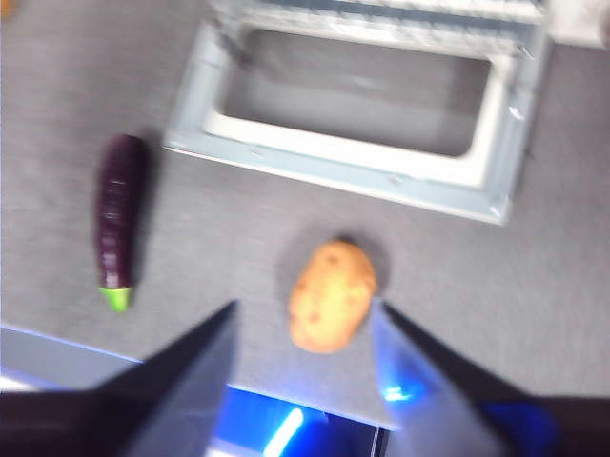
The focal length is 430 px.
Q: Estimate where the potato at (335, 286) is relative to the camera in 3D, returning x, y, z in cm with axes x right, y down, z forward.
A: [1.9, 4.8, 34.6]
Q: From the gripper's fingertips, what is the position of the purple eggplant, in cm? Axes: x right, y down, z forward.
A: [-17.5, -7.7, 26.8]
